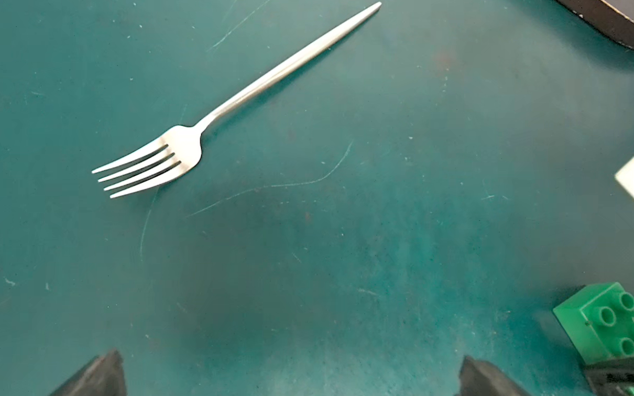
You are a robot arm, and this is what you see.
Please determine how far apart the surface at (629,124) and the surface at (557,46) are. (in centimeters) Tell me briefly. Answer: ~7.3 centimetres
Range to the surface at (444,248), in centimeters? Tell me briefly. Answer: The surface at (444,248) sits about 21.7 centimetres away.
What's the range from the camera to the surface at (153,315), in centimeters? Tell me briefly. Answer: The camera is 17.8 centimetres from the surface at (153,315).
From where this photo was taken, how far away is the surface at (94,205), in centimeters? Tell me briefly. Answer: Estimated at 18.8 centimetres.
